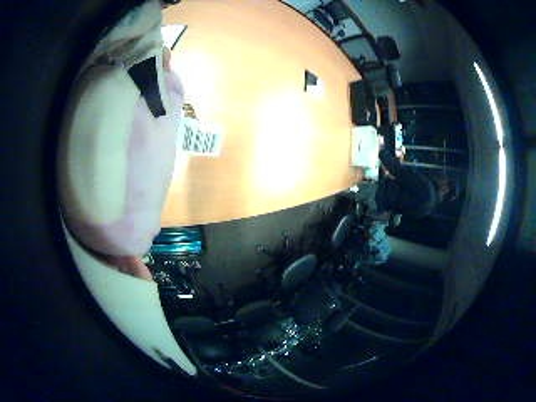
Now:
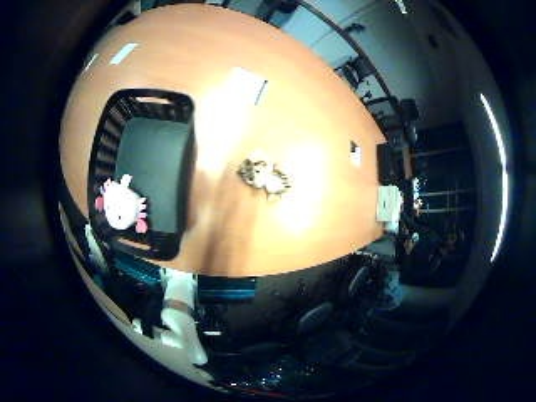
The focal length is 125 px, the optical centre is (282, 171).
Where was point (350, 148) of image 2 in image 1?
[307, 78]
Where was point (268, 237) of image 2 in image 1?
[192, 179]
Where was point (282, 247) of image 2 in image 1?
[212, 190]
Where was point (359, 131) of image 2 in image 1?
[320, 63]
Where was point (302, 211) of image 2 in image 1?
[232, 148]
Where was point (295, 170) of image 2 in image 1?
[217, 100]
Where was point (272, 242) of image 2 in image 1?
[198, 184]
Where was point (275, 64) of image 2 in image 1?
[203, 10]
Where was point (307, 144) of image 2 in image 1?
[234, 72]
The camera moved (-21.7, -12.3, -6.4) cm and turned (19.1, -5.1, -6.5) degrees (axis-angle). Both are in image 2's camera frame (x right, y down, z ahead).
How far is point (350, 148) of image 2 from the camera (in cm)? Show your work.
Same point in image 1: (307, 78)
Lens distortion: too large to triangulate
Estimated depth ≈ 76.8 cm
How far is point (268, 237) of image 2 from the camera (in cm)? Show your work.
Same point in image 1: (192, 179)
Lens distortion: too large to triangulate
Estimated depth ≈ 41.8 cm
